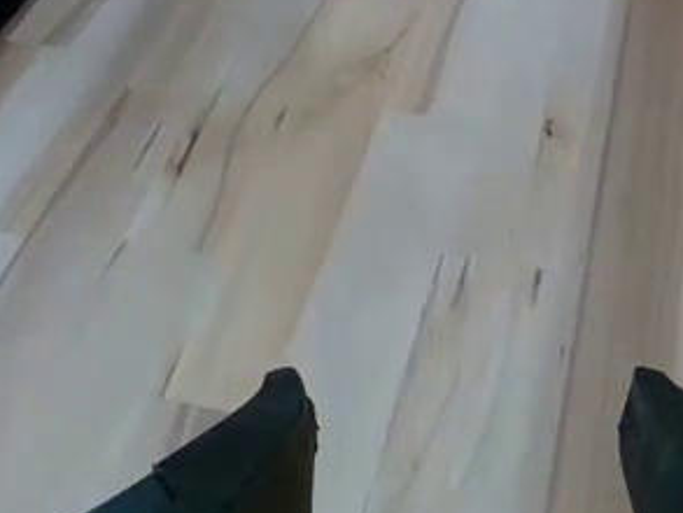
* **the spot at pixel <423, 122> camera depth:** 32.5 centimeters
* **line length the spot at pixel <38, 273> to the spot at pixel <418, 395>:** 16.7 centimeters
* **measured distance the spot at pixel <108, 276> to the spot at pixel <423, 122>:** 14.5 centimeters
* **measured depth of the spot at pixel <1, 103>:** 38.8 centimeters
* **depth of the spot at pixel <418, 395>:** 25.1 centimeters
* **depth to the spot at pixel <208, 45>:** 38.5 centimeters
